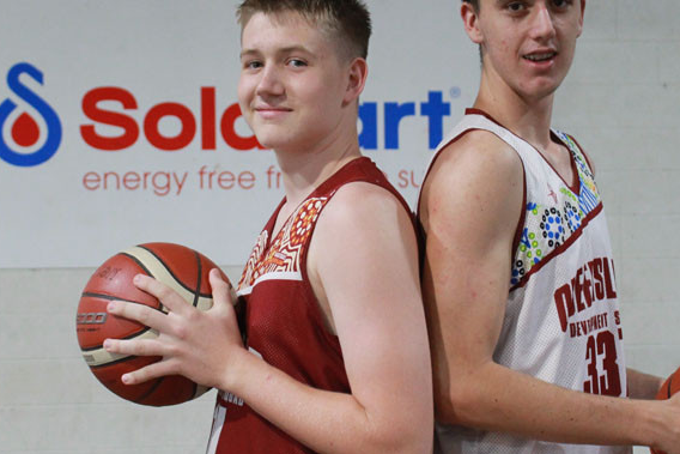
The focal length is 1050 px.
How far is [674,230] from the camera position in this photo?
461 centimetres

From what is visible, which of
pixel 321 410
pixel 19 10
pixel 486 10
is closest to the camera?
pixel 321 410

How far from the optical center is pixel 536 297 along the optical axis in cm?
143

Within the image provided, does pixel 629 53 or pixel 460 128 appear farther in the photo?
pixel 629 53

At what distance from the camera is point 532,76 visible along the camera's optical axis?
4.89ft

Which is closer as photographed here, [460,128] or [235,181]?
[460,128]

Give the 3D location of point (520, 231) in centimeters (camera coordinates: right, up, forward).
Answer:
(24, -1, 142)

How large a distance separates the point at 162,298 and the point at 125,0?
3132 millimetres

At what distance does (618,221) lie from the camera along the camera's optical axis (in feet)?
15.0

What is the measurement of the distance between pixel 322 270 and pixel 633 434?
47 centimetres

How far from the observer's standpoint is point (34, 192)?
4.21 m

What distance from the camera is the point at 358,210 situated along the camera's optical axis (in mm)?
1322

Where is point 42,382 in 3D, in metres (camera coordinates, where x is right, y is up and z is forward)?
(-1.20, -0.63, 4.20)

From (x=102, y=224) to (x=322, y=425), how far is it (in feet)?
10.3

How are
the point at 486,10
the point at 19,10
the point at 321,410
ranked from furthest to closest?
the point at 19,10 → the point at 486,10 → the point at 321,410

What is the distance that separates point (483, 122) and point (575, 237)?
0.68 feet

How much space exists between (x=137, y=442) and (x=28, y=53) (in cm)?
164

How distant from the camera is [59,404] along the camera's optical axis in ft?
13.8

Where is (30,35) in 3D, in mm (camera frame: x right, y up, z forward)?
(-1247, 771, 4208)

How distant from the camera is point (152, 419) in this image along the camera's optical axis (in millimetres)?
4263

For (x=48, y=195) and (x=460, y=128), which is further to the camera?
(x=48, y=195)

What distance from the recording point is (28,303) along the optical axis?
4195 millimetres

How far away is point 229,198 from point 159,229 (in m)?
0.31
